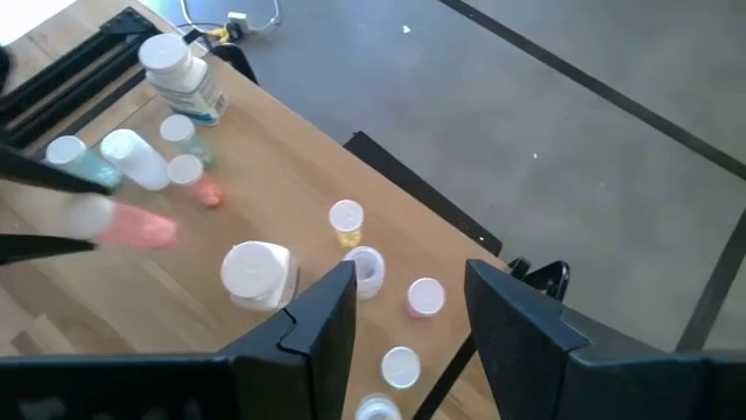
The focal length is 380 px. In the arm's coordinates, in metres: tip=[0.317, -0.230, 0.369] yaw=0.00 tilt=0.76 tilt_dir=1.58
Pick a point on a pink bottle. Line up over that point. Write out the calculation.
Pink bottle: at (128, 228)
Going straight down, the gripper lands at: (396, 338)
Offset right in the image ≈ -0.177 m
Offset up in the image ≈ 0.059 m
Image right, in the arm's axes = (cos(yaw), sin(yaw)) = (cos(0.00), sin(0.00)) = (1.000, 0.000)
Image up, in the arm's axes = (-sin(yaw), cos(yaw)) = (0.000, 1.000)
Move = offset right · image right + offset up · image up = -0.177 · (1.000, 0.000) + 0.059 · (0.000, 1.000) = (-0.177, 0.059) m
Target = tip + move = (0.317, -0.230) + (-0.177, 0.059) = (0.140, -0.171) m
Length of the move = √((-0.177)² + 0.059²) = 0.187 m
Lined up already (within 0.02 m)? 0.187 ≥ 0.02, so no
